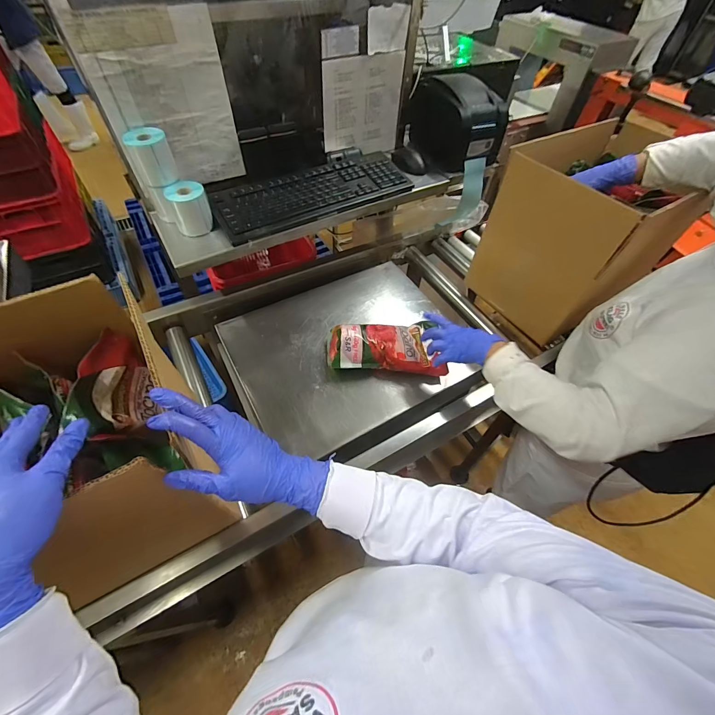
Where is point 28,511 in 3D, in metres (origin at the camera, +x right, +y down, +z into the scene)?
(-0.248, 0.116, 0.259)

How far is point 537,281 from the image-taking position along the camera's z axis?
786mm

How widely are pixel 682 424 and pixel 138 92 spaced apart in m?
0.984

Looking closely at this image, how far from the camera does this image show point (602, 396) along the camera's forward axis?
0.496 meters

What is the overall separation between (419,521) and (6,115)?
1.982m

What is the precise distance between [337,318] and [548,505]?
0.689 m

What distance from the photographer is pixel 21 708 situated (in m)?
0.234

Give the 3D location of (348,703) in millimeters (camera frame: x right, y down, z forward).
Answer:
(-6, 210, 209)

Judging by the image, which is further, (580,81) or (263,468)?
(580,81)

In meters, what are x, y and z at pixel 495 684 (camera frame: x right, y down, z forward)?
(0.072, 0.170, 0.179)

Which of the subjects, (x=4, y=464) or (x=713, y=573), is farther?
(x=713, y=573)

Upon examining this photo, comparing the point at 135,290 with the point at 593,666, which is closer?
the point at 593,666

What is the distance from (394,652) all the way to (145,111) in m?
0.848

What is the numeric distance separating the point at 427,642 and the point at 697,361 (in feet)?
1.522

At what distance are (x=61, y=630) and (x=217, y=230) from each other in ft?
2.119

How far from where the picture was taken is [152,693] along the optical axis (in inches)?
40.02

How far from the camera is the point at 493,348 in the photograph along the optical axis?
1.981 feet

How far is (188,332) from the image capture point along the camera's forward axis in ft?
2.780

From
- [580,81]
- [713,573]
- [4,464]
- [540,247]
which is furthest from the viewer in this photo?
[580,81]

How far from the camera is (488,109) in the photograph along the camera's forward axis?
81.9 cm

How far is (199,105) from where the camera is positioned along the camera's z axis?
25.58 inches

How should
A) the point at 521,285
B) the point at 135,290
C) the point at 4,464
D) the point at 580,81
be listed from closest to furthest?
1. the point at 4,464
2. the point at 521,285
3. the point at 580,81
4. the point at 135,290

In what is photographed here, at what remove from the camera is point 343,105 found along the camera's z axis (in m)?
0.785
